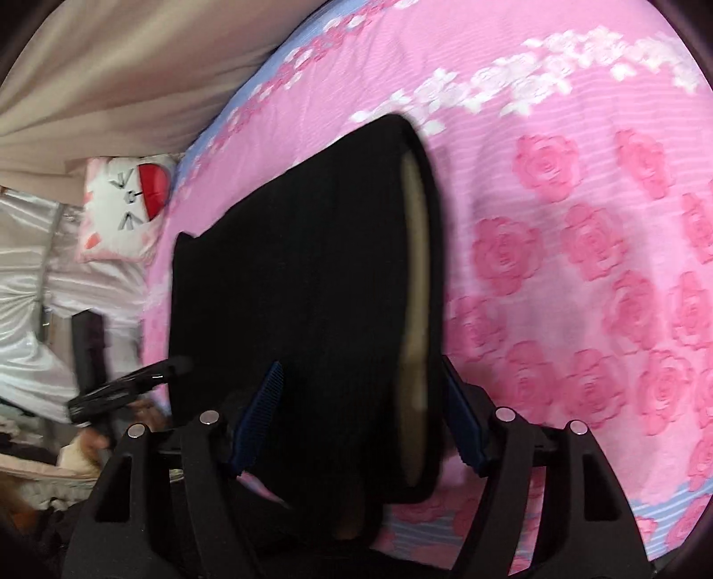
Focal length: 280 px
Operator: Which object lies further away from the lens, the spot at (431,81) or the tan-lined waistband at (415,312)? Tell me briefly.
Robot: The spot at (431,81) is the more distant one.
Operator: For this image, determine the depth of the spot at (318,222). [centimeters] Tell me briefly.
Robot: The camera is 15.1 centimeters from the spot at (318,222).
Operator: Tell me: the spot at (407,115) or the spot at (294,127), which is nearer the camera? Tell me briefly.
Robot: That's the spot at (407,115).
Operator: How much distance separates the camera from the spot at (517,132)? [centimeters] Tell me briefly.
Robot: The spot at (517,132) sits about 10.6 centimeters away.
